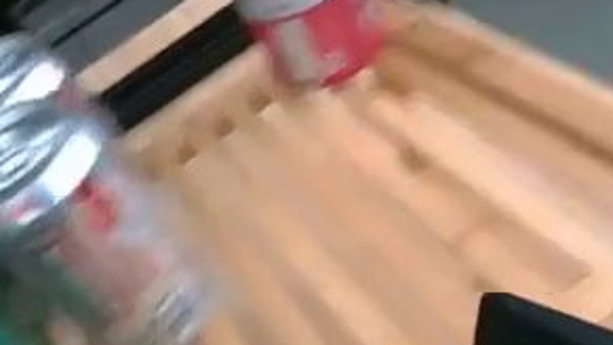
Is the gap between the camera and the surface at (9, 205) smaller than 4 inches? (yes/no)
No
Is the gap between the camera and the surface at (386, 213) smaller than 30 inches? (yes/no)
Yes
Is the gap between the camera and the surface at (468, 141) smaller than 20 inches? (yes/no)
Yes
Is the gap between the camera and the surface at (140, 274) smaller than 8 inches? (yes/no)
No
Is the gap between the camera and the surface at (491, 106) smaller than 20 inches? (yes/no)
Yes
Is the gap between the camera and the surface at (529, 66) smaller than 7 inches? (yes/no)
No
